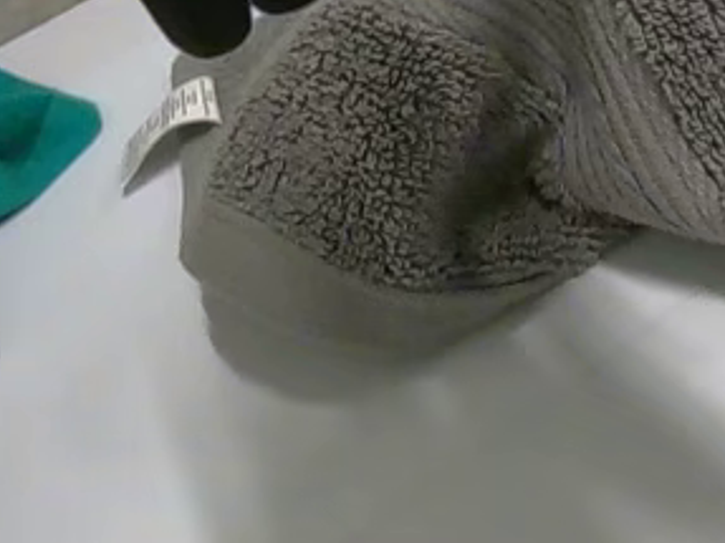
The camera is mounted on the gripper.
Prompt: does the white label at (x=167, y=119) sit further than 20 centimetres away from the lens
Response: Yes

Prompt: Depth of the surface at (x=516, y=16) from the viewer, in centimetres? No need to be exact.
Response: Roughly 20 centimetres

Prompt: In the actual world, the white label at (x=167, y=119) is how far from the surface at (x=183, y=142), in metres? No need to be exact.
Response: Roughly 0.02 metres

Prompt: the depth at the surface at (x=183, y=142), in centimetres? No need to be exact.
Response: Roughly 38 centimetres

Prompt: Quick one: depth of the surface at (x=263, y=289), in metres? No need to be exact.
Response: Roughly 0.23 metres

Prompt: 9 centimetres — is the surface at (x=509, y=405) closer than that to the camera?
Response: No

